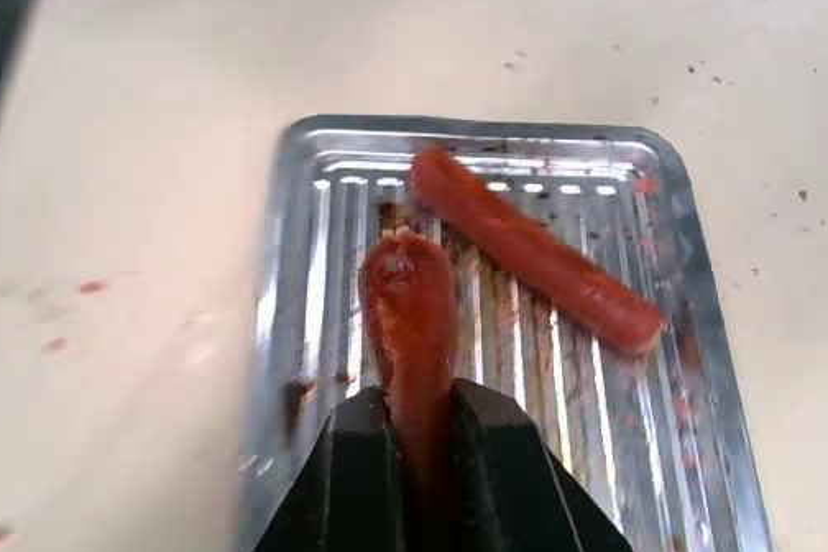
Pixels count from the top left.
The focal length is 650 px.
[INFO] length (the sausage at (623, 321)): 9.0 centimetres
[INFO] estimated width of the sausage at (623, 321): 1.6 centimetres
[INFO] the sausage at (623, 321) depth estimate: 18.5 centimetres
